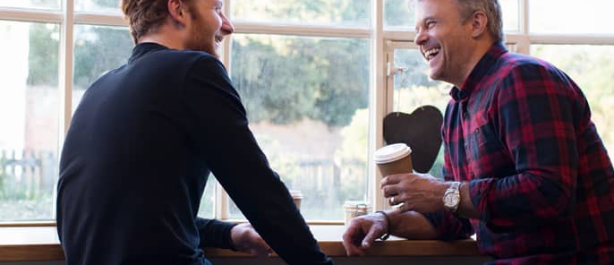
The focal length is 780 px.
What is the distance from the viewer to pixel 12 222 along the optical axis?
110 inches

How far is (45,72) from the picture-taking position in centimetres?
287

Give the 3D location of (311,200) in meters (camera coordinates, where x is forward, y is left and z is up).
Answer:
(3.12, -0.02, -0.27)

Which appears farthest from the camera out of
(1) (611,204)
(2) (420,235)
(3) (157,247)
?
(2) (420,235)

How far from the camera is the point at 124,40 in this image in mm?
2947

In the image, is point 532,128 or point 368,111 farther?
point 368,111

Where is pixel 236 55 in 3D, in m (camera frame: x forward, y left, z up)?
(3.07, 0.28, 0.30)

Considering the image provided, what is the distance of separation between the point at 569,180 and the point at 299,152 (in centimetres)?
147

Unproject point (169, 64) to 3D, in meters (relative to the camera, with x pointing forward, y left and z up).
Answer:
(1.67, 0.30, 0.15)

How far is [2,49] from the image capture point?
9.31 ft

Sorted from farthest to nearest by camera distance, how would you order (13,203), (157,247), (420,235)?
(13,203) > (420,235) > (157,247)

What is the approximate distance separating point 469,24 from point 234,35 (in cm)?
117

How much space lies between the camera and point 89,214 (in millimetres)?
1624

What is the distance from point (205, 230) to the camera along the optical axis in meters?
2.08

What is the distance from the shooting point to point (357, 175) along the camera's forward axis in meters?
3.15

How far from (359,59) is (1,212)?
150 cm

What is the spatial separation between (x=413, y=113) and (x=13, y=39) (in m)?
1.54

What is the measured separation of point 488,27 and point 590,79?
4.50 ft

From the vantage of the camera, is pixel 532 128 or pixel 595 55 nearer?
pixel 532 128

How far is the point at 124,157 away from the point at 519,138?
0.90 meters

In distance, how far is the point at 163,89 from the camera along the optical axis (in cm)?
164

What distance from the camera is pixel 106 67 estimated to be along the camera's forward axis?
2.91 meters

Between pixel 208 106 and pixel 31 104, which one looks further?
pixel 31 104
